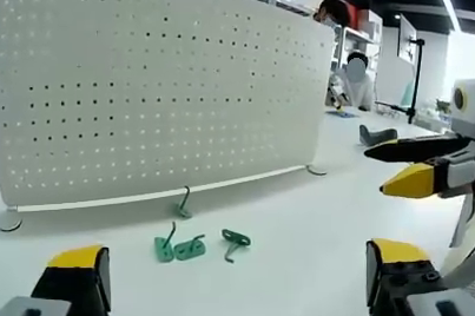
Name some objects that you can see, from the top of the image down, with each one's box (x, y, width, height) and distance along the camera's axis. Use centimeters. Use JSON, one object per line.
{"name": "green hook", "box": [154, 222, 22, 41], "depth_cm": 29.6}
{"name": "green hook", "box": [222, 229, 29, 34], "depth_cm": 33.4}
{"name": "green hook", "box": [174, 235, 31, 26], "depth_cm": 31.2}

